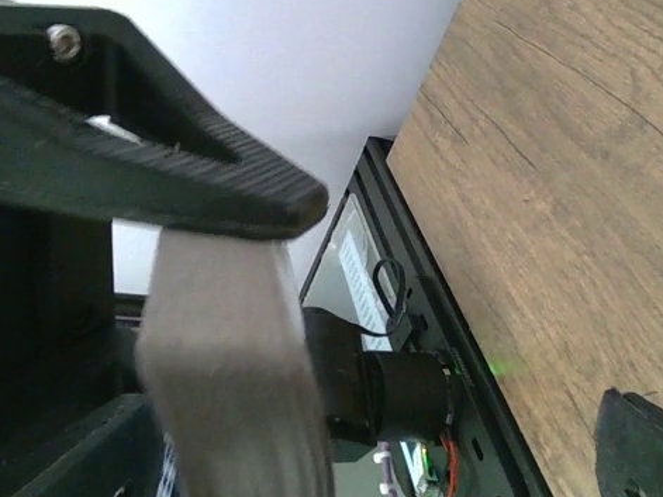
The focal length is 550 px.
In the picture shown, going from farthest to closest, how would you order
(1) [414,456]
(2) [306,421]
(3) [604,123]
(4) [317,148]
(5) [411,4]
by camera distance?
(4) [317,148]
(5) [411,4]
(1) [414,456]
(3) [604,123]
(2) [306,421]

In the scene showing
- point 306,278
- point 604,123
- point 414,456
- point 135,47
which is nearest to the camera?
point 135,47

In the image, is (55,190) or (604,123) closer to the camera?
(55,190)

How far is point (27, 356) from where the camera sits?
0.470 feet

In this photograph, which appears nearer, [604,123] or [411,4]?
[604,123]

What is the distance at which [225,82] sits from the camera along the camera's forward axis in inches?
21.17

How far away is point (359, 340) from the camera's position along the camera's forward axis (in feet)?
1.243

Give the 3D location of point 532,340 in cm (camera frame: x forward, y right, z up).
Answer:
(33.4, 12.5, -5.7)

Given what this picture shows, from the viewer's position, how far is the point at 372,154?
0.589 meters

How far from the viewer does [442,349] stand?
404mm

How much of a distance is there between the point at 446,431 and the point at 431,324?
0.081 meters

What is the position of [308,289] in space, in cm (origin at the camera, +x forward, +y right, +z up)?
(72.6, -2.8, -5.3)

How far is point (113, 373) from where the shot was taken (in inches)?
5.89

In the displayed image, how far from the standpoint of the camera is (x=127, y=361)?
0.497ft

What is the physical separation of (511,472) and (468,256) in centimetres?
15.1

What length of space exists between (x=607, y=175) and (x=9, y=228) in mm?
283

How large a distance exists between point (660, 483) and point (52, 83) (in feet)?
0.405

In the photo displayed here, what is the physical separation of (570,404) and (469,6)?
32.5 centimetres

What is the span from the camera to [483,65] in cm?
41.5

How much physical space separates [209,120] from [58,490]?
0.213 ft

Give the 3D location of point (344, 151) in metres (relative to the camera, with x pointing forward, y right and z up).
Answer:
(0.619, 0.015, 0.110)

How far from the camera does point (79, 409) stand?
13.9 centimetres

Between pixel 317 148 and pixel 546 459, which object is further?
pixel 317 148
